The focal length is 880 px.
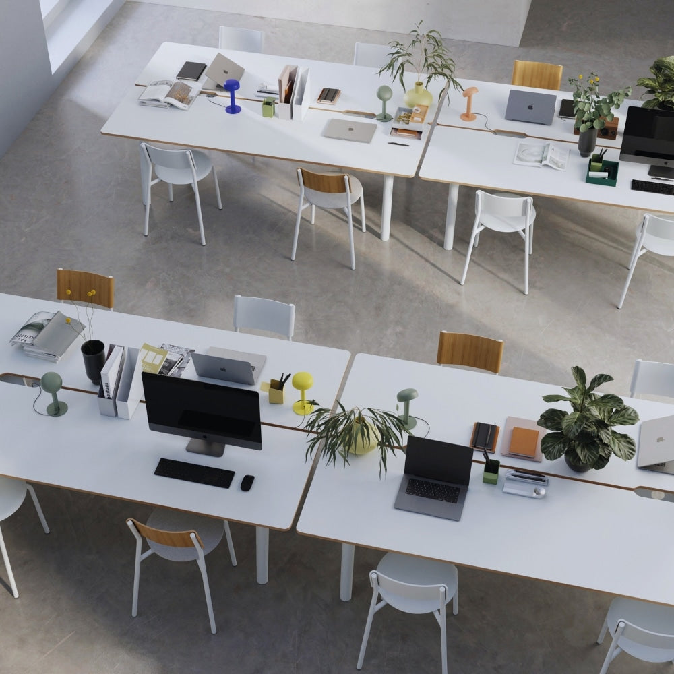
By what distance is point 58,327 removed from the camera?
494 cm

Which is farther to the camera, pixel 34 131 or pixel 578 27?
pixel 578 27

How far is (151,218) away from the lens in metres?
7.05

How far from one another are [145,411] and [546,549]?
7.02 feet

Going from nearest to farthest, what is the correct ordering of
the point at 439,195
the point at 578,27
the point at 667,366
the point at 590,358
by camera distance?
the point at 667,366 → the point at 590,358 → the point at 439,195 → the point at 578,27

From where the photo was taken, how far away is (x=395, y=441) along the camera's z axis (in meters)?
4.27

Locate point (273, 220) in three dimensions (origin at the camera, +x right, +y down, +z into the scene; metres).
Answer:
(-0.51, -0.94, 7.06)

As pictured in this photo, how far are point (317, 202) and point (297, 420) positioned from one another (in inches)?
91.8

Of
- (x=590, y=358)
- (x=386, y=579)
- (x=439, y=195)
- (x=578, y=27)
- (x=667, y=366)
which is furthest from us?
(x=578, y=27)

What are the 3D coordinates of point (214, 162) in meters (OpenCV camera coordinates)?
(-1.07, -1.52, 7.65)

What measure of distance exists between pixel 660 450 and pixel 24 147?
595cm

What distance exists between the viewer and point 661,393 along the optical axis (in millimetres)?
4852

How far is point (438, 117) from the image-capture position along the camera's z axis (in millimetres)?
6723

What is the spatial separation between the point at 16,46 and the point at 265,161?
237 centimetres

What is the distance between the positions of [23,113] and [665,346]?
5781 millimetres

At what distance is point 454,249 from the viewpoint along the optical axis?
683 centimetres

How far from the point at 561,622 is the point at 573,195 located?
290 cm

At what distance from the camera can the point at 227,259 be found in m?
6.73

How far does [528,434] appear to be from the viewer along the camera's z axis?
14.6 ft

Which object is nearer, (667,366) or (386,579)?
(386,579)

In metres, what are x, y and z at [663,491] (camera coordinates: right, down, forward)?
(1.58, 0.75, 4.24)

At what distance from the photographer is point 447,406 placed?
4656 millimetres

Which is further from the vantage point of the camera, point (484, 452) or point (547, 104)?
point (547, 104)
